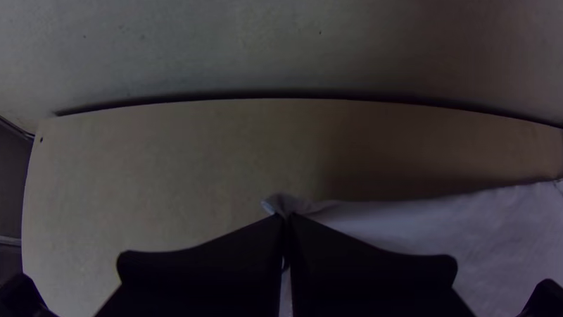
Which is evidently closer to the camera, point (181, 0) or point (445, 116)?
point (181, 0)

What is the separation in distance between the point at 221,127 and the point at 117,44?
0.358ft

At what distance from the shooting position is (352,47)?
6.03 inches

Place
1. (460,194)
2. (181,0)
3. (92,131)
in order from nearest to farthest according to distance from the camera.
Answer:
(181,0) → (460,194) → (92,131)

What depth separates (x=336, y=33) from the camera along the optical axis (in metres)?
0.142

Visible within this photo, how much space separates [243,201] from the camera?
0.162m

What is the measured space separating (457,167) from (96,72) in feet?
1.079

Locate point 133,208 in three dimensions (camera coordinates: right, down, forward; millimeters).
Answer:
(-114, 39, 160)

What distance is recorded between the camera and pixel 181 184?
0.544 ft

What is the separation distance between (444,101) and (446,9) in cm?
11.7

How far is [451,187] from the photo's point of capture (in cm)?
16.3

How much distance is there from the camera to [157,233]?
155 millimetres

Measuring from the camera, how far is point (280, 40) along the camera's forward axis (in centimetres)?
15.1

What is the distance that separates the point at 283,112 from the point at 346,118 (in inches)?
1.92

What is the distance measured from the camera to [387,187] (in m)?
0.164

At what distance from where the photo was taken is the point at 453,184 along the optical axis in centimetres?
16.4

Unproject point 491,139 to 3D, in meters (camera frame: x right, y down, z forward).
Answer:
(0.212, -0.019, 0.177)

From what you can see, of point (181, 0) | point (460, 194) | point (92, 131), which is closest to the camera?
point (181, 0)

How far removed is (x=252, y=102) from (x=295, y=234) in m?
0.132

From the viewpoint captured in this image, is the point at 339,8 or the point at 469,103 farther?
the point at 469,103

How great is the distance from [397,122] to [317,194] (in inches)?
3.51

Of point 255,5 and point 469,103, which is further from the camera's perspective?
point 469,103

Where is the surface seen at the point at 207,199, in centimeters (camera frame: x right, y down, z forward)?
(-5.2, 2.8, 16.3)
